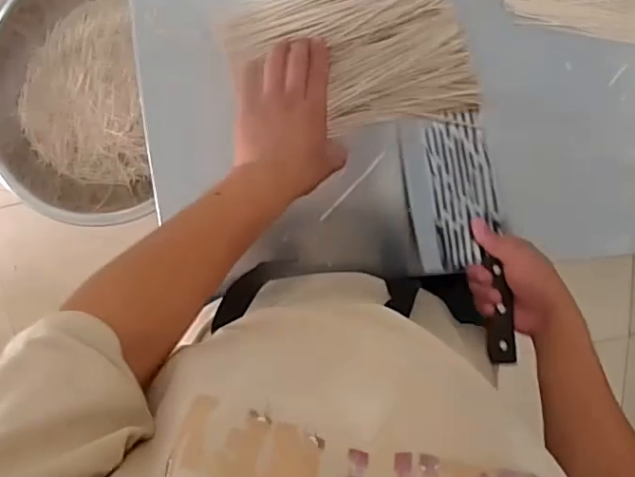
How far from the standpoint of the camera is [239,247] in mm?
479

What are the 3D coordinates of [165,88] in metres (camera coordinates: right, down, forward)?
(-0.166, -0.168, 0.617)

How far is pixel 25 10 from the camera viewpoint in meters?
1.390

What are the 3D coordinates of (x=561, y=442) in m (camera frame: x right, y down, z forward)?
(0.228, 0.186, 0.487)

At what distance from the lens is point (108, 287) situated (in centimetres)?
39.3

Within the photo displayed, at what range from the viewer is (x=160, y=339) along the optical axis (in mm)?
403

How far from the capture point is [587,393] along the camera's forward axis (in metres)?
0.488

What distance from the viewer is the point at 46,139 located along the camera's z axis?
4.351ft

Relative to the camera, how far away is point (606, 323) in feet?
5.033

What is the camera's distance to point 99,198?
4.708 ft

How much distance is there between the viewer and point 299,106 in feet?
1.800

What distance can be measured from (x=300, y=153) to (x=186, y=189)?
0.172 meters

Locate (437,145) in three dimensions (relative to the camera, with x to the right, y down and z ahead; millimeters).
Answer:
(128, -101, 616)
